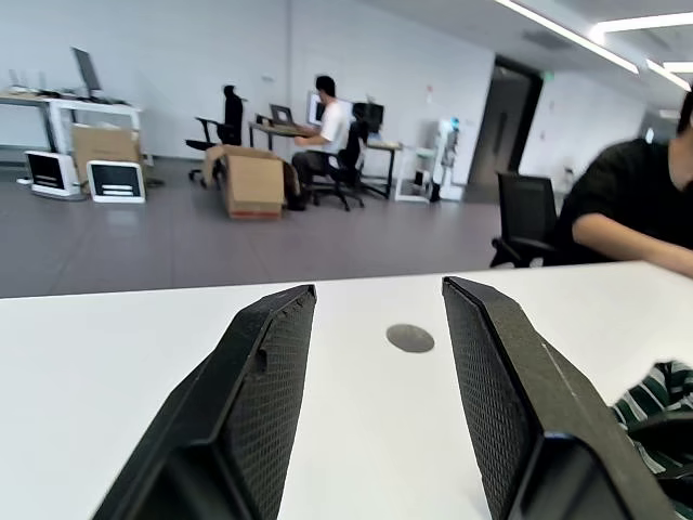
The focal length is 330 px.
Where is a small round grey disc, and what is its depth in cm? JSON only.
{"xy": [409, 338], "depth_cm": 39.4}
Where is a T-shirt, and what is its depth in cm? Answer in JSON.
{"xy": [626, 186], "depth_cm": 91.2}
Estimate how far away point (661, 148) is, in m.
0.889
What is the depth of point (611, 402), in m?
0.299
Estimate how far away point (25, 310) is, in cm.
35.0
